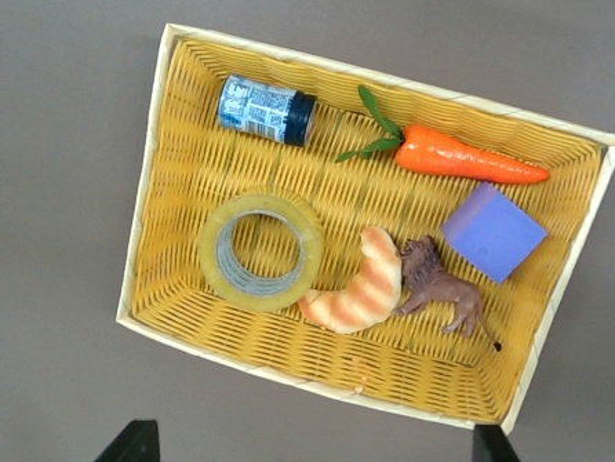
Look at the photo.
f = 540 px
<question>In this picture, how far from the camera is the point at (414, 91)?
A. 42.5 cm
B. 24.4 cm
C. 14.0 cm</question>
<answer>A.</answer>
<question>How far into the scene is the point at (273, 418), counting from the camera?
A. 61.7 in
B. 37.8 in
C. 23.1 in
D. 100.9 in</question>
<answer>C.</answer>
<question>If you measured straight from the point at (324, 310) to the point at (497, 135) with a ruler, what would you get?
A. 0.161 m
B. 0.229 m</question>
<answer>B.</answer>
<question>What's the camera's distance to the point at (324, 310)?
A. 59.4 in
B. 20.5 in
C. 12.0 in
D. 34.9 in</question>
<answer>B.</answer>
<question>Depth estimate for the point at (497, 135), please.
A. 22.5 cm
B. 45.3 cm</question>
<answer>B.</answer>
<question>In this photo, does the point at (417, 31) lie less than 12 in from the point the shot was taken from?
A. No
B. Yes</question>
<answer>A.</answer>
